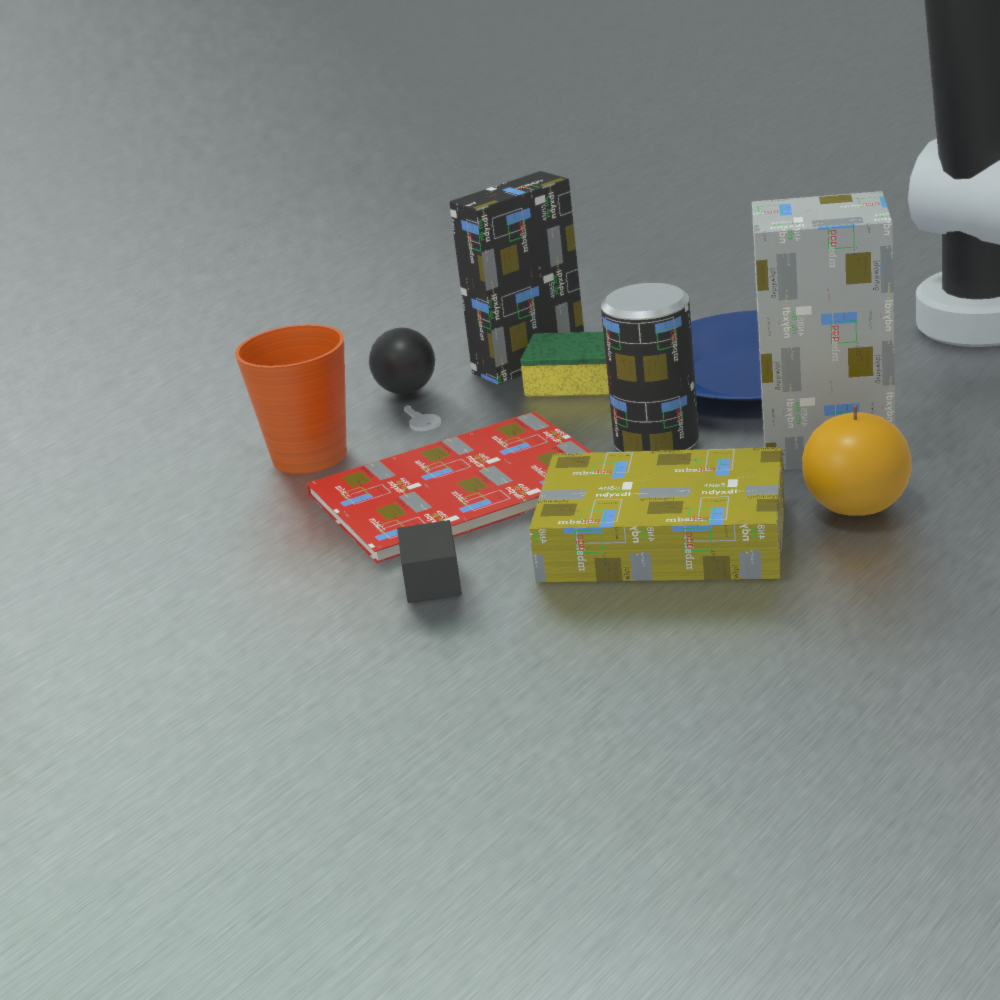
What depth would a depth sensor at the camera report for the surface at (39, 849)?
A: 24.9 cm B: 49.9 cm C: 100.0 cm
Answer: C: 100.0 cm
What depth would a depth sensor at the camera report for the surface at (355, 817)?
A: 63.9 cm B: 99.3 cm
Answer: B: 99.3 cm
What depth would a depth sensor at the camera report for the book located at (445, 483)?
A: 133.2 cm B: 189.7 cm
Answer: A: 133.2 cm
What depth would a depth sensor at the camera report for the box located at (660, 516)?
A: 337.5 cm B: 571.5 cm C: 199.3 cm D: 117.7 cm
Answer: D: 117.7 cm
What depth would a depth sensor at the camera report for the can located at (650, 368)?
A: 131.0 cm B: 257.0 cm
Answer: A: 131.0 cm
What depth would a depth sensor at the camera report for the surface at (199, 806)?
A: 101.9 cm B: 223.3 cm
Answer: A: 101.9 cm
